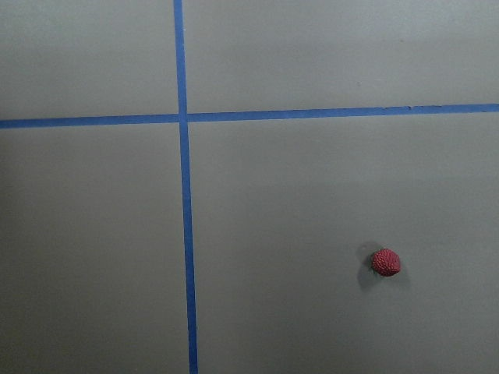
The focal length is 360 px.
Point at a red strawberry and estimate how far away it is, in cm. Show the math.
Location: (385, 259)
Opposite edges: (386, 248), (386, 276)
Size in pixels = 276 - 248 = 28 px
True size ≈ 3.0 cm
Depth = focal length · true size / size in pixels = 360 · 3.0 / 28 = 38.6 cm
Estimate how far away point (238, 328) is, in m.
0.427
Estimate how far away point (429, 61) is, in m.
0.425
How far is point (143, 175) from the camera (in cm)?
42.1
